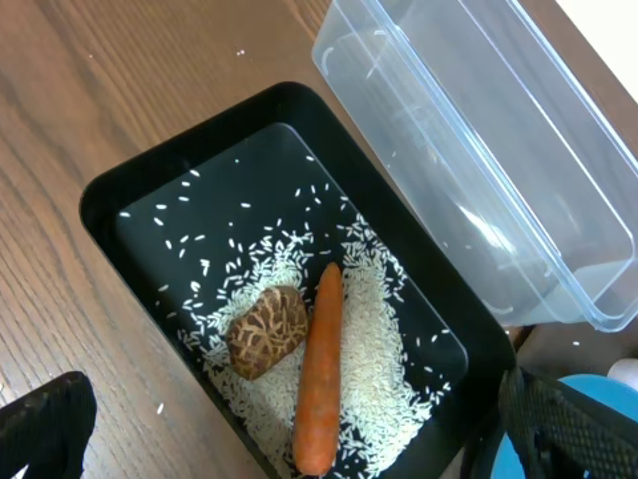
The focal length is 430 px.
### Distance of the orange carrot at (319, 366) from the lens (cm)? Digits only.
27.7

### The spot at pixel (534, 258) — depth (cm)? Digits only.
29.0

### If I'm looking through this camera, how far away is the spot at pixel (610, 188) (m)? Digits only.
0.350

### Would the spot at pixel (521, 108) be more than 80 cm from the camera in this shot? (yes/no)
No

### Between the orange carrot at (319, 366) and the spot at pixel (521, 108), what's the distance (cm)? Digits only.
28.1

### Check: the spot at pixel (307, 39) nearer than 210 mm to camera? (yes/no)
No

